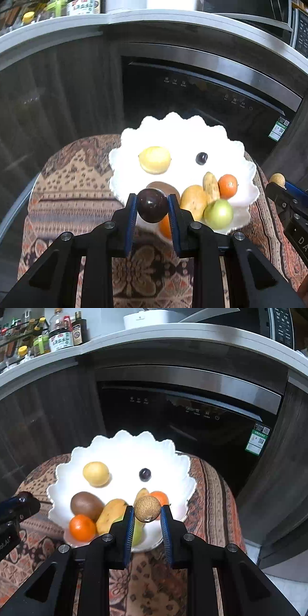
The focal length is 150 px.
Give me the depth of the surface at (x=113, y=531). Reply in plain English.
Answer: About 82 millimetres from the camera.
Quick one: depth of the small tan longan seen at (x=147, y=509)? Reply in plain English.
Answer: Close to 109 millimetres.
Can you tell how far the surface at (x=186, y=407) is from the camera? Reply in plain English.
Answer: The depth is 373 millimetres.
640 millimetres — is the matte pale-yellow lemon seen at (x=96, y=473) closer than that to the camera?
Answer: Yes.
how much behind the orange mandarin seen at (x=82, y=526) is the elongated yellow-brown mango seen at (x=109, y=514)
Reply in plain English.
Answer: The elongated yellow-brown mango seen at (x=109, y=514) is farther by 38 millimetres.
Please tell me the depth of the fuzzy brown oval kiwi seen at (x=85, y=503) as seen from the camera. Reply in plain English.
Answer: 227 millimetres or so.
Report the depth value at the surface at (x=124, y=367). Reply in plain English.
Answer: I'd say 377 millimetres.
Need depth of the surface at (x=188, y=393) from the camera. Reply in plain English.
Answer: The surface at (x=188, y=393) sits about 348 millimetres away.
